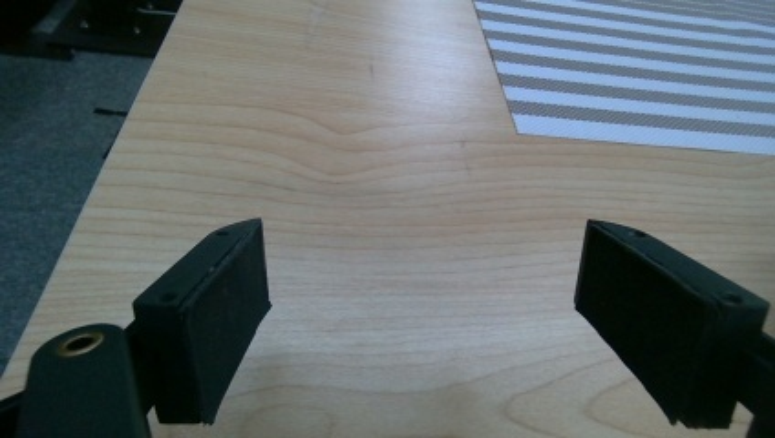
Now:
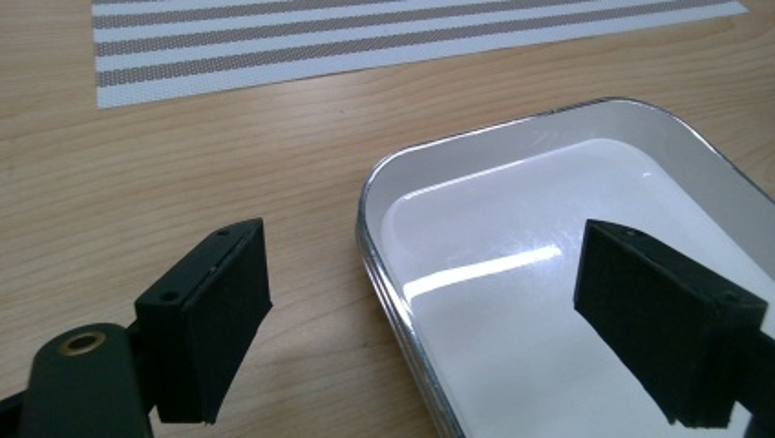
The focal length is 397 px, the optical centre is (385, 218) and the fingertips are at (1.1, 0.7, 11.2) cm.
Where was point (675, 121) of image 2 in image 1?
out of view
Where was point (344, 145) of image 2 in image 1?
[731, 223]
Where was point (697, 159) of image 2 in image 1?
out of view
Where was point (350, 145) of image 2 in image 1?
[736, 225]
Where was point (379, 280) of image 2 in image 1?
out of view
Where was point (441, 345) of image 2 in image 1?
out of view
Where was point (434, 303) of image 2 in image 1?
out of view
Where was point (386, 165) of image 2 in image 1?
out of view
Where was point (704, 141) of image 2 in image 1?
out of view
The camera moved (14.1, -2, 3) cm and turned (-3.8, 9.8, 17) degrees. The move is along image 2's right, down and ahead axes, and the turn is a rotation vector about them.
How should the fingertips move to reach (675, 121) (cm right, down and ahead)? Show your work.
In image 1: out of view, so can't triangulate
Depth ~ 16.6 cm
Right of the camera ~ 12.3 cm
Down from the camera ~ -4.1 cm
Offset = (right, down, depth) - fingertips = (12.3, -4.1, 16.6) - (1.1, 0.7, 11.2) = (11.2, -4.8, 5.4) cm
Between the fingers? no
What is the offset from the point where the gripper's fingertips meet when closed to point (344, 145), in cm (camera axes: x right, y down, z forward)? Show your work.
In image 1: (731, 223)
Lens distortion: small
With the camera's turn undone = (731, 223) rotated by (3.8, -9.8, -17) degrees = (614, 117)
Disparity in x = 614 - 344 = 270 px
Pixels from centre = 614 - 385 = 229 px
Depth = (focal length * move right - pixels from centre * move ahead) / disparity = (397 * 14.1 - 229 * 3) / 270 = (5597.7 - 687) / 270 = 4910.7 / 270 = 18.2 cm
Right of the camera = (x - centre x) * depth / focal length = (344 - 385) * 18.2 / 397 = -1.9 cm
Down from the camera = (y - centre y) * depth / focal length = (145 - 218) * 18.2 / 397 = -3.3 cm
Offset = (right, down, depth) - fingertips = (-1.9, -3.3, 18.2) - (1.1, 0.7, 11.2) = (-3.0, -4.0, 7.0) cm
Between the fingers? no
